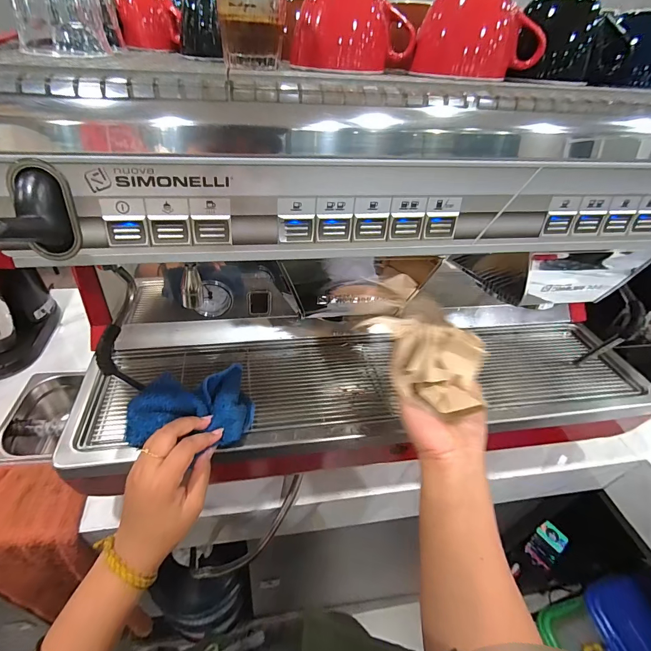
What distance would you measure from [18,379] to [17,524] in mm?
254

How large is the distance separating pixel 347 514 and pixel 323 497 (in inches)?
3.84

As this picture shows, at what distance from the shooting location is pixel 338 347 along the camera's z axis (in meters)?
0.541

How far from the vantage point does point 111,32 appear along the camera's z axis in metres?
0.311

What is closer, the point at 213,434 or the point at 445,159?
the point at 445,159

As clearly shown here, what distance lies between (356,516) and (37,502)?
46.5 cm

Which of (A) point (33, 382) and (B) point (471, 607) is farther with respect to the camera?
(A) point (33, 382)

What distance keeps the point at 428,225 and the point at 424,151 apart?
58 millimetres

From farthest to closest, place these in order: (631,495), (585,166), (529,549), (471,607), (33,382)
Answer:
(529,549) → (631,495) → (33,382) → (471,607) → (585,166)

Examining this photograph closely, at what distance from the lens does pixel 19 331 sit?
2.011 ft

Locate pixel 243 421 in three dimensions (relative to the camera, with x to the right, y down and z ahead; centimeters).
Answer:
(-9.4, 10.6, 40.0)

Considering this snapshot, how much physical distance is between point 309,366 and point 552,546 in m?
1.028

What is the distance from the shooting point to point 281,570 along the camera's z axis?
96.4 cm

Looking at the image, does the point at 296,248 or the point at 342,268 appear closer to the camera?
the point at 296,248

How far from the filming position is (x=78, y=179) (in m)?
0.214

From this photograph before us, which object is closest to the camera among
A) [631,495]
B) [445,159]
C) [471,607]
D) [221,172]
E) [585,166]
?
[221,172]

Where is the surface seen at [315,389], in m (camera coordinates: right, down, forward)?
(-0.017, 0.086, 0.495)

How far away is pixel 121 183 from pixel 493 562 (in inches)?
16.91

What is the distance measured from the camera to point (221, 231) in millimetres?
253

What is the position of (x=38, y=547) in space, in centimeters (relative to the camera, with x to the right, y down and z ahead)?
(-37.3, 28.5, 45.1)

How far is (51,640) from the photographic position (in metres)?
0.304

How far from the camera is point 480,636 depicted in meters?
0.327

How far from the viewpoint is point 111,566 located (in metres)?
0.322
